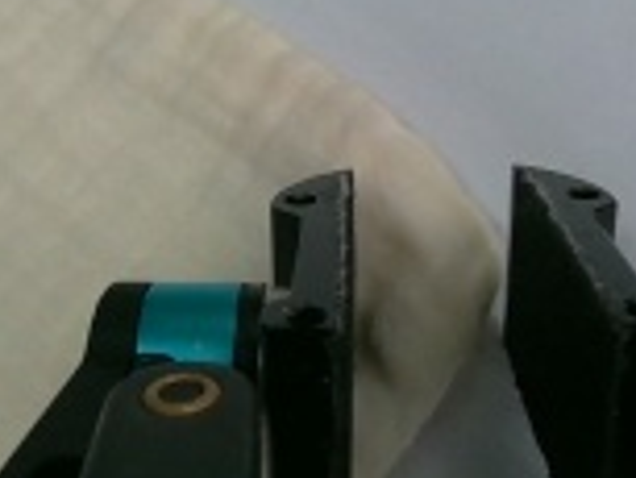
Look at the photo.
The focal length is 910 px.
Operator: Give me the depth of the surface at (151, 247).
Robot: Approximately 11.9 cm
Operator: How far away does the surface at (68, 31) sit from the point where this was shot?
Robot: Approximately 13.5 cm
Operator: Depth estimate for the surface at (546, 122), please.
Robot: Approximately 11.9 cm
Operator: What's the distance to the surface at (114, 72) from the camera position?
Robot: Approximately 13.1 cm
